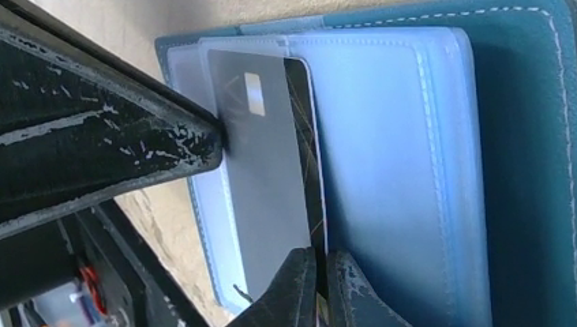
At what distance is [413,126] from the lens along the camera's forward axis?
0.352ft

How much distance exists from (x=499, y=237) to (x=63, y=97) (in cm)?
11.0

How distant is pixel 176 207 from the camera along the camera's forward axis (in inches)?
10.30

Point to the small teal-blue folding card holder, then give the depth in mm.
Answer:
[532, 170], 97 mm

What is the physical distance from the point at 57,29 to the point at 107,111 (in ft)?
0.078

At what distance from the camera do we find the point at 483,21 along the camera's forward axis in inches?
3.79

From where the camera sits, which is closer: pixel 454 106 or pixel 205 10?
pixel 454 106

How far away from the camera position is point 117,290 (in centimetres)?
34.9

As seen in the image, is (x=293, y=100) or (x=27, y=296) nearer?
(x=293, y=100)

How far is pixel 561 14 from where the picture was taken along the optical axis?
8.3 centimetres

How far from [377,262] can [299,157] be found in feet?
0.107

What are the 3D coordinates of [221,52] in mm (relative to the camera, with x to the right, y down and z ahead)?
(-18, -31, 166)

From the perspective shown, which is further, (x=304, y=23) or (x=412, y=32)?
(x=304, y=23)

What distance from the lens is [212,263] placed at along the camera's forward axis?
0.220 metres

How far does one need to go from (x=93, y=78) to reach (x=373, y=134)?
0.075 m

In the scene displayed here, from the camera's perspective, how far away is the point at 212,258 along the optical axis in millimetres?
219

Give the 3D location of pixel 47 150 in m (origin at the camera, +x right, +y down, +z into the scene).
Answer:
(-0.061, -0.003, 0.155)

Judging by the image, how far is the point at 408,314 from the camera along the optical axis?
123mm
